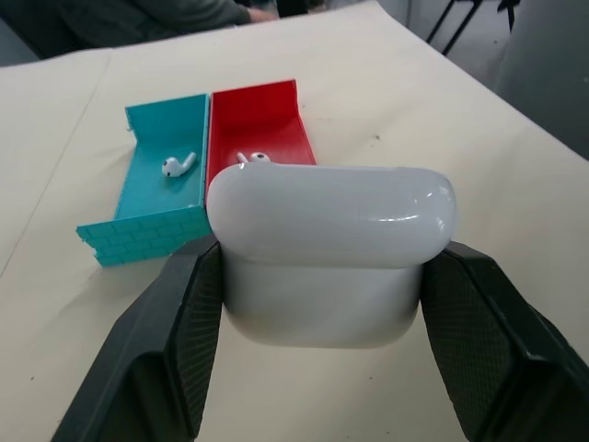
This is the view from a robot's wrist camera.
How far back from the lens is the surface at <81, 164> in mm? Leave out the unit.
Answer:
381
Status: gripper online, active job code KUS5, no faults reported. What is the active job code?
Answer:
The active job code is KUS5.
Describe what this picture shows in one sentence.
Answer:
A dark gripper holds a glossy white case above a pale table, where a teal tray and a red tray sit side by side with white earbuds in them, and part of a person is visible in the background.
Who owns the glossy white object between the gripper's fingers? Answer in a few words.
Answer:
Can't tell from the photo.
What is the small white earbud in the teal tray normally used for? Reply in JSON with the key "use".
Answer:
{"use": "listening to audio"}
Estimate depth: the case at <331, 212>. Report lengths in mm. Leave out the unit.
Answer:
76
